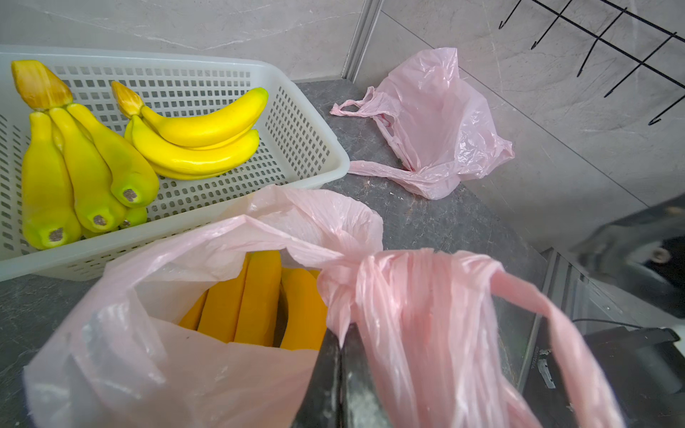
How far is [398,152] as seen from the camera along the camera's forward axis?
56.2cm

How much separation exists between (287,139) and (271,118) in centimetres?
5.9

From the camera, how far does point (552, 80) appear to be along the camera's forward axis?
0.485 meters

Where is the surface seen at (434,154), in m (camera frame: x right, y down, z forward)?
(0.189, -0.096, 0.492)

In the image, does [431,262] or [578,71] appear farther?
[578,71]

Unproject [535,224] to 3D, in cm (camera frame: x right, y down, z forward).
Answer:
(47.7, 4.7, 59.0)

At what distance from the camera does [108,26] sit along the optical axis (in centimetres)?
36.4

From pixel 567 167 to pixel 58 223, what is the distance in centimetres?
77.5

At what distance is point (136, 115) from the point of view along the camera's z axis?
0.292 m

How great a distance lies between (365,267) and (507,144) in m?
0.546

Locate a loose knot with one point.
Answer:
[335,276]

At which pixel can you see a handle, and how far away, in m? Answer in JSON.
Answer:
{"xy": [426, 315], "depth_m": 0.079}

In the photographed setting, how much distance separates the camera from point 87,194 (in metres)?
0.201

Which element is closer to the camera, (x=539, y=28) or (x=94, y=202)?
(x=94, y=202)

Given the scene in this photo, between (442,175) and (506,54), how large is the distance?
12.07 inches

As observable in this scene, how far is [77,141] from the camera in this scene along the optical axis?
252mm

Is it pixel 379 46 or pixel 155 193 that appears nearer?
pixel 155 193

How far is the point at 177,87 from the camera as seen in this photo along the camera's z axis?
0.357 meters

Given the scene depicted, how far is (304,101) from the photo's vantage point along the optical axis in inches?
15.24
